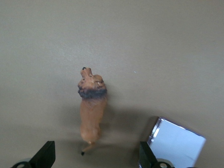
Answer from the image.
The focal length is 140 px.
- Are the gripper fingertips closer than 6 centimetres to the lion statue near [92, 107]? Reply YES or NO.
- YES
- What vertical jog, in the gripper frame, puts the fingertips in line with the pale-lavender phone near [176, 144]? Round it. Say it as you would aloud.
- Down: two centimetres
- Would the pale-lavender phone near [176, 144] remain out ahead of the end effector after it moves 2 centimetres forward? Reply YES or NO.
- YES
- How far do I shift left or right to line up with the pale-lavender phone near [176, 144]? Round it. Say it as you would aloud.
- Right: eleven centimetres
